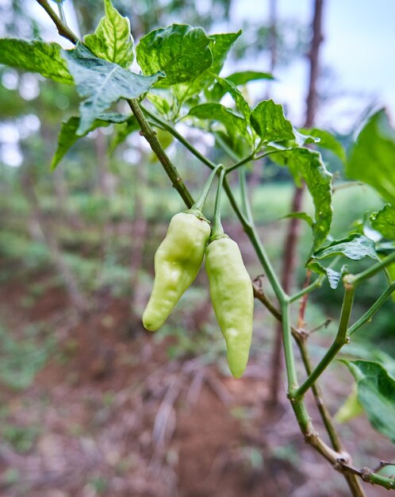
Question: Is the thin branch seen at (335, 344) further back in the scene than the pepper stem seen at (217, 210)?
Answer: No

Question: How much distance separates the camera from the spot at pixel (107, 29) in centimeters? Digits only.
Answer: 12

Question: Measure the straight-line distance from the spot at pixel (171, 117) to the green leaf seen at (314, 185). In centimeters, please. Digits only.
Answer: 6

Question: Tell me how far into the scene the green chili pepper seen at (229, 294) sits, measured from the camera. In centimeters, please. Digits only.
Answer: 14

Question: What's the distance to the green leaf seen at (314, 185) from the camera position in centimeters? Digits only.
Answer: 14

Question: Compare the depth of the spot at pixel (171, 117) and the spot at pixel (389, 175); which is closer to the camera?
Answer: spot at pixel (389, 175)

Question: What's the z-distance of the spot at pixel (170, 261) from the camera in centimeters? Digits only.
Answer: 14

